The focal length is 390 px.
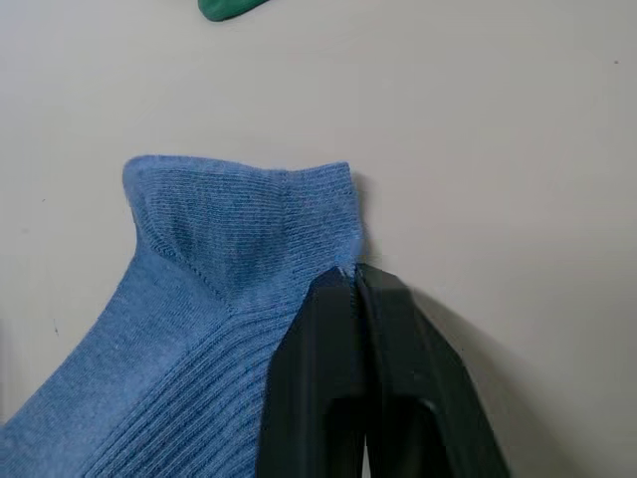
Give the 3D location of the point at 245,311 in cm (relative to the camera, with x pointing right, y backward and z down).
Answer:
(-1.9, -10.0, 1.9)

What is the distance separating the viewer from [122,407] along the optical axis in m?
0.097

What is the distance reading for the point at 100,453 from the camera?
0.299ft

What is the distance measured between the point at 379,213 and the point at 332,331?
54 millimetres

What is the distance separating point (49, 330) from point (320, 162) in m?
0.127

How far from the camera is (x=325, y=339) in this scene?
2.54 inches

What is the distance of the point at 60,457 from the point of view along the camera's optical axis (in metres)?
0.101

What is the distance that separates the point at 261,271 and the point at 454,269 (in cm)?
5.0

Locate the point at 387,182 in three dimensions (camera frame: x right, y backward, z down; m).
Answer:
(0.020, -0.114, -0.016)

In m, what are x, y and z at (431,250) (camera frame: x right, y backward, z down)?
(0.030, -0.103, 0.004)

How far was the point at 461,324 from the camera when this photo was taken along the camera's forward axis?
0.093 m

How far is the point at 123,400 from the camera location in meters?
0.099

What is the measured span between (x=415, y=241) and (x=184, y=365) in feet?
0.222

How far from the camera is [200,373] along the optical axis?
9.4 centimetres

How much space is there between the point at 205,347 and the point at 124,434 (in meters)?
0.027

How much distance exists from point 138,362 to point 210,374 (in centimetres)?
2.7

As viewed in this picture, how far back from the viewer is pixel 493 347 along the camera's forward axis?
0.088 meters

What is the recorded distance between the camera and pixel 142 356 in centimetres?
10.8
